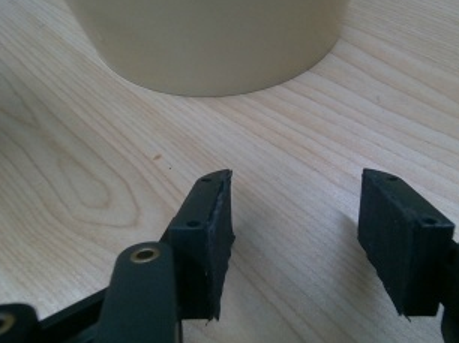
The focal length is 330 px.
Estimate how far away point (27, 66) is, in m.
0.154
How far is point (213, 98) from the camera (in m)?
0.143
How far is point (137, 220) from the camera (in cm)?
11.2
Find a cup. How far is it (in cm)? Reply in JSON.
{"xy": [194, 44], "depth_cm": 11.9}
